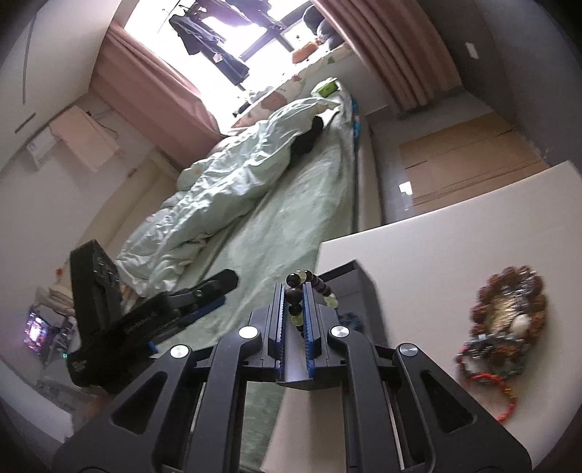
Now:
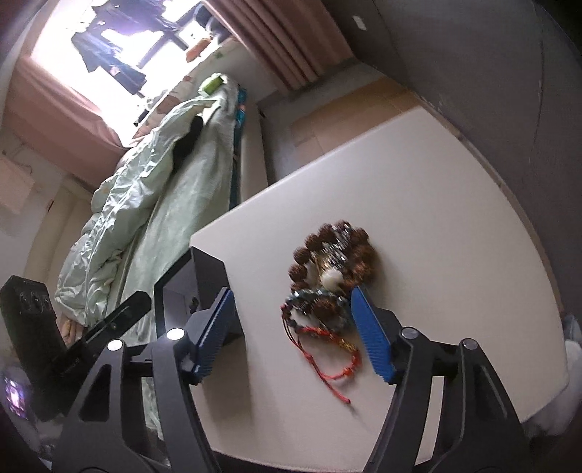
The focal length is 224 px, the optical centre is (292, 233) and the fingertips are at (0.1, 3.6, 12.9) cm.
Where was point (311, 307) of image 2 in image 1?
[491, 352]
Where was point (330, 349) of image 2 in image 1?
[491, 396]
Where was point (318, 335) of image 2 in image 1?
[490, 381]
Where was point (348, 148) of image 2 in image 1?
[505, 191]
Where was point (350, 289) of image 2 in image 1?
[530, 336]
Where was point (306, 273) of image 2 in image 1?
[486, 315]
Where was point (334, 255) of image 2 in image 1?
[515, 300]
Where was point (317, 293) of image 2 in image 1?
[505, 338]
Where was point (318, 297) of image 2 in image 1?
[504, 342]
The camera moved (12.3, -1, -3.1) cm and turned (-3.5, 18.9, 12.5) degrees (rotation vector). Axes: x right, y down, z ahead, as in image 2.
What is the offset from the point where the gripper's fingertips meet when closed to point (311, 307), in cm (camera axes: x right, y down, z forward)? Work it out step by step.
In image 1: (491, 352)
Lens distortion: too large to triangulate
Depth: about 19.8 cm
Right of the camera: about 1.8 cm
Down from the camera: about 6.9 cm
Offset = (right, down, depth) - fingertips = (1.8, 6.9, 19.8) - (0.1, 3.6, 12.9) = (1.7, 3.3, 6.9) cm
Would the fingertips close on that exact spot? no
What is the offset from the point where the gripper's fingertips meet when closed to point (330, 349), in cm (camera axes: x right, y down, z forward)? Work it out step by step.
In image 1: (491, 396)
Lens distortion: too large to triangulate
Depth: about 18.2 cm
Right of the camera: about 3.5 cm
Down from the camera: about 10.6 cm
Offset = (right, down, depth) - fingertips = (3.5, 10.6, 18.2) - (0.1, 3.6, 12.9) = (3.4, 7.0, 5.3) cm
Would the fingertips close on that exact spot? no
